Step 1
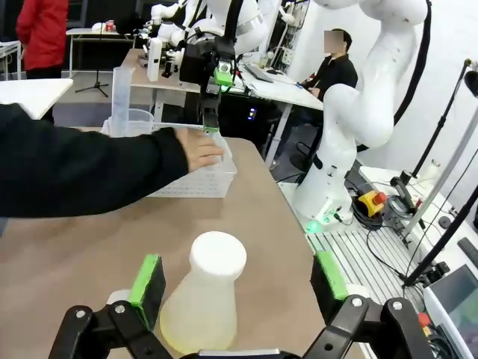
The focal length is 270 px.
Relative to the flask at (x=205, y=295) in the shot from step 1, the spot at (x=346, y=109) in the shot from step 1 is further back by 40 cm.
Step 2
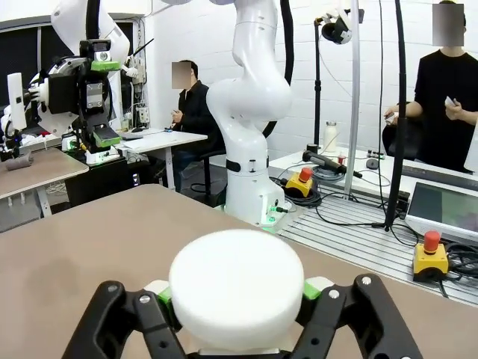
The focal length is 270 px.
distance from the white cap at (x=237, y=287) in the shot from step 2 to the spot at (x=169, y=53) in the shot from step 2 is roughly 439 cm
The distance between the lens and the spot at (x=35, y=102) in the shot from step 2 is 29 cm.
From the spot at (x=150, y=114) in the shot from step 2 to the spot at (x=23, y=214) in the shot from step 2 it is 283 cm.
